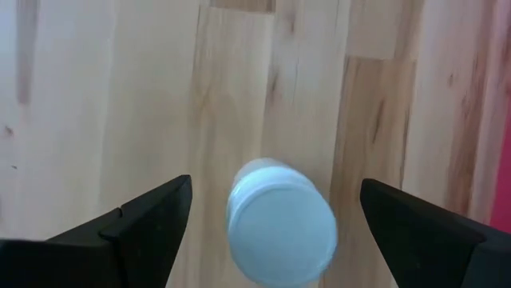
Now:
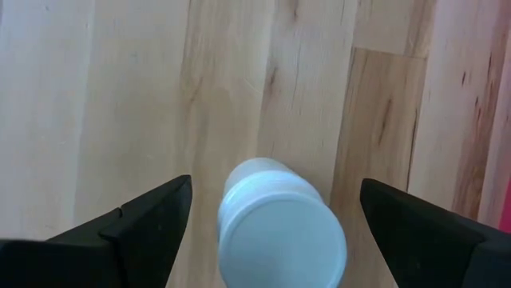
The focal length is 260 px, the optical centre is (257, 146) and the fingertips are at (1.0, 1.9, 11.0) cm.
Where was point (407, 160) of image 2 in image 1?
[400, 157]
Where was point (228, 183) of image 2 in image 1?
[235, 180]
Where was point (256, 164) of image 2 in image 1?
[260, 163]
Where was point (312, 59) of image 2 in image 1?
[309, 67]
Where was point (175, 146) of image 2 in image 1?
[186, 147]
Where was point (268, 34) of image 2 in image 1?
[269, 44]
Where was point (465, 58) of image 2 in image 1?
[452, 60]
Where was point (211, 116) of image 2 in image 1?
[219, 120]
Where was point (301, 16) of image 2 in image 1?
[298, 28]
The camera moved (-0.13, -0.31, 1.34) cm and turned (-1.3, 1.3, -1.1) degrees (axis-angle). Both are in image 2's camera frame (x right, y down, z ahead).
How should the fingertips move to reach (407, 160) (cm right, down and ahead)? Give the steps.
In image 1: (400, 157)
Lens distortion: small
With the camera's turn undone = (400, 157) rotated by (1.3, -1.3, 1.1) degrees = (392, 154)
Shift in x = 392 - 407 = -15 px
Pixels from centre = 392 - 257 = 135 px
Depth = (focal length * move right - pixels from centre * move ahead) / shift = (260 * (-0.13) - 135 * 1.34) / (-15) = (-33.8 - 180.9) / (-15) = -214.7 / (-15) = 14.3 cm
Right of the camera ~ 8.4 cm
Down from the camera ~ 0.8 cm
Offset = (right, down, depth) - fingertips = (8.4, 0.8, 14.3) - (1.0, 1.9, 11.0) = (7.4, -1.1, 3.3) cm
Between the fingers? no
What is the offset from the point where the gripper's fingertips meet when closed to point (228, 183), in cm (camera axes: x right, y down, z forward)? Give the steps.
In image 1: (235, 180)
Lens distortion: small
With the camera's turn undone = (235, 180) rotated by (1.3, -1.3, 1.1) degrees = (229, 174)
Shift in y = 174 - 183 = -9 px, too small to triangulate
Depth by eye ~ 12.5 cm
Right of the camera = (x - centre x) * depth / focal length = (228 - 257) * 12.5 / 260 = -1.4 cm
Down from the camera = (y - centre y) * depth / focal length = (183 - 146) * 12.5 / 260 = 1.8 cm
Offset = (right, down, depth) - fingertips = (-1.4, 1.8, 12.5) - (1.0, 1.9, 11.0) = (-2.4, -0.1, 1.5) cm
Between the fingers? maybe
